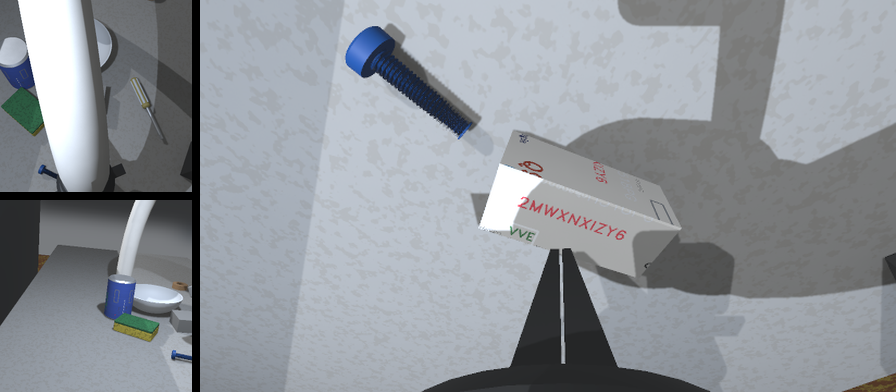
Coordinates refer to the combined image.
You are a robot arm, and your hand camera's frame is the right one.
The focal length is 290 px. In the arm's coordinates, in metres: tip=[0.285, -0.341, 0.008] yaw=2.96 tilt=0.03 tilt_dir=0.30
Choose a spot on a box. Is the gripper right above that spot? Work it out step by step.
Box: at (577, 207)
Spot straight below the gripper: (560, 234)
Error right in the picture ≈ 0.007 m
Error up in the picture ≈ 0.014 m
Picture right, in the arm's axes = (cos(yaw), sin(yaw)) = (cos(2.96), sin(2.96)) = (-0.984, 0.181)
Picture up, in the arm's axes = (-sin(yaw), cos(yaw)) = (-0.181, -0.984)
Move = error right * picture right + error up * picture up = 0.007 * (-0.984, 0.181) + 0.014 * (-0.181, -0.984) = (-0.009, -0.013) m
Target = tip + move = (0.285, -0.341) + (-0.009, -0.013) = (0.276, -0.354) m
Distance to move = sqrt((-0.009)^2 + (-0.013)^2) = 0.016 m
Lined up (within 0.02 m)? 0.016 < 0.02, so yes
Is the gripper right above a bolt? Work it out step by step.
Bolt: at (379, 60)
Spot straight below the gripper: (560, 234)
Error right in the picture ≈ -0.066 m
Error up in the picture ≈ 0.067 m
Picture right, in the arm's axes = (cos(yaw), sin(yaw)) = (cos(2.96), sin(2.96)) = (-0.984, 0.181)
Picture up, in the arm's axes = (-sin(yaw), cos(yaw)) = (-0.181, -0.984)
Move = error right * picture right + error up * picture up = -0.066 * (-0.984, 0.181) + 0.067 * (-0.181, -0.984) = (0.053, -0.078) m
Target = tip + move = (0.285, -0.341) + (0.053, -0.078) = (0.338, -0.419) m
Distance to move = sqrt(0.053^2 + (-0.078)^2) = 0.094 m
Lined up (within 0.02 m)? 0.094 >= 0.02, so no
